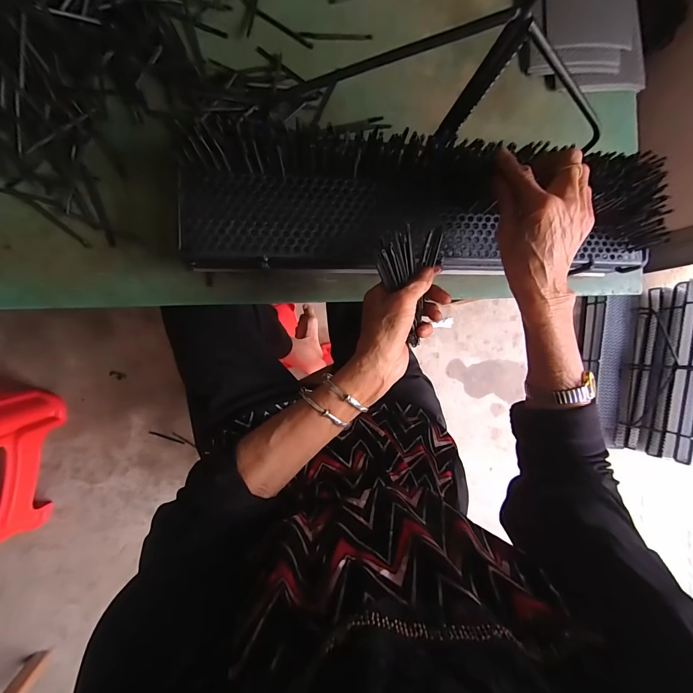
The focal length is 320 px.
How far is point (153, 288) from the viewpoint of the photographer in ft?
1.390

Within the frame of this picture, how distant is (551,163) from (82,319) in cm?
113.7

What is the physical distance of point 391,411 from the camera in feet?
1.549

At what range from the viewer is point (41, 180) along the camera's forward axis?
39.8 centimetres

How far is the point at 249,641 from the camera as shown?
0.185 metres

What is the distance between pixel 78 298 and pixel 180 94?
30.2 centimetres

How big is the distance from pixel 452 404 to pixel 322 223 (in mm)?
959

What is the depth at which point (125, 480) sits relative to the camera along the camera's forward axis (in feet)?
3.100

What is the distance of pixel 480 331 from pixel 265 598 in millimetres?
1093

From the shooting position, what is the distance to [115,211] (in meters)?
0.419

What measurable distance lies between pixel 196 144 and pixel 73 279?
24.3 cm

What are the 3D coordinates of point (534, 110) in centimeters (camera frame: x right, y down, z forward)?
(30.2, -38.0, 51.7)

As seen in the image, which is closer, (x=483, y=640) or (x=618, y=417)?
(x=483, y=640)

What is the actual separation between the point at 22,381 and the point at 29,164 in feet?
2.542

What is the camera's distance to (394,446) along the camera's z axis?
0.403 meters

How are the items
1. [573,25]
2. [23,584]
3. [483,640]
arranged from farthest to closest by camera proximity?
[23,584]
[573,25]
[483,640]

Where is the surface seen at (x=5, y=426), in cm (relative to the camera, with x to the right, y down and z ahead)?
(-82.2, 19.2, 77.6)

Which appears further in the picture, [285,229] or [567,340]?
[285,229]

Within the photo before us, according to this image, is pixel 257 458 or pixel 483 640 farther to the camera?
pixel 257 458

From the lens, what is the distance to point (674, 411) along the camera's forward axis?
3.568 ft

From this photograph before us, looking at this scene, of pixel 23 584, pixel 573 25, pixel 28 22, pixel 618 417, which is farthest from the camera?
pixel 618 417

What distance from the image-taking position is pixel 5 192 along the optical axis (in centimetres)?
39.6

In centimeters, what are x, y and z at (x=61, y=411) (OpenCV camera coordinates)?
(-81.2, 18.4, 91.9)
